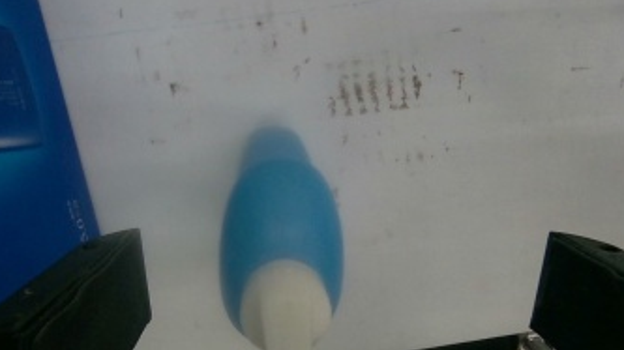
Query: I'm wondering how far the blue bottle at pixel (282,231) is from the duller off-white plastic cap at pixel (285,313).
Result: 3.4 cm
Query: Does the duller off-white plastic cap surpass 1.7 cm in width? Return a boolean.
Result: true
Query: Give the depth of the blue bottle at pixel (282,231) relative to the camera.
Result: 16.0 cm
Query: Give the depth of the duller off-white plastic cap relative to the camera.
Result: 14.0 cm
